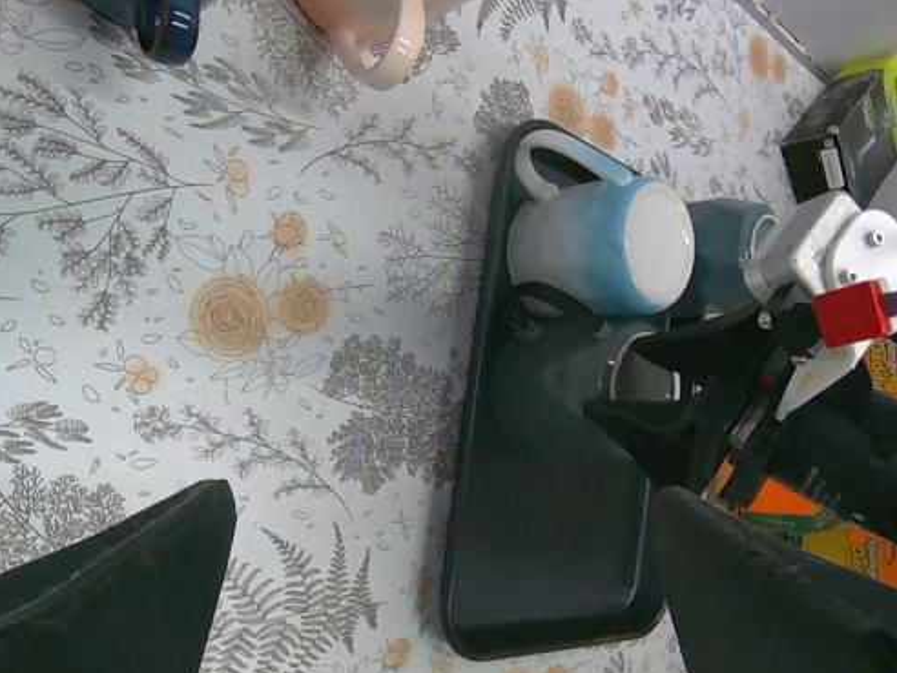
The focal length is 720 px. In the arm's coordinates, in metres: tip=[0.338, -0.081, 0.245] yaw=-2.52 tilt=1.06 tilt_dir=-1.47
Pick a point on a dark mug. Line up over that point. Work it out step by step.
Dark mug: at (580, 360)
Where the gripper would land: (108, 443)
Gap right in the picture: about 0.238 m
Gap up in the picture: about 0.044 m
Picture right, in the arm's axes = (cos(yaw), sin(yaw)) = (cos(-2.52), sin(-2.52)) = (-0.813, -0.582)
Picture up, in the arm's axes = (-sin(yaw), cos(yaw)) = (0.582, -0.813)
Move = gap right * picture right + gap up * picture up = 0.238 * (-0.813, -0.582) + 0.044 * (0.582, -0.813) = (-0.168, -0.174) m
Goal = tip + move = (0.338, -0.081) + (-0.168, -0.174) = (0.170, -0.255) m
Distance to move = sqrt((-0.168)^2 + (-0.174)^2) = 0.242 m
Already lined up (within 0.02 m)? 0.242 >= 0.02, so no
